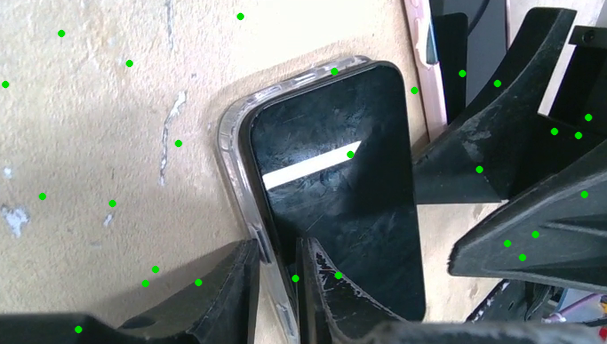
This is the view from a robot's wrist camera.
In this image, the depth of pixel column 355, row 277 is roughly 0.168 m.
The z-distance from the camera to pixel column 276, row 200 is 0.136 m.
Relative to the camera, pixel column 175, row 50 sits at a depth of 0.116 m.
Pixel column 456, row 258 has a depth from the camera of 0.137 m.
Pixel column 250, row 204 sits 0.138 m from the camera.
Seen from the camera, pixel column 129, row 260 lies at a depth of 0.121 m.
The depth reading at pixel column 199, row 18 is 0.118 m.
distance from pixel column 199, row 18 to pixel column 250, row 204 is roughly 0.063 m
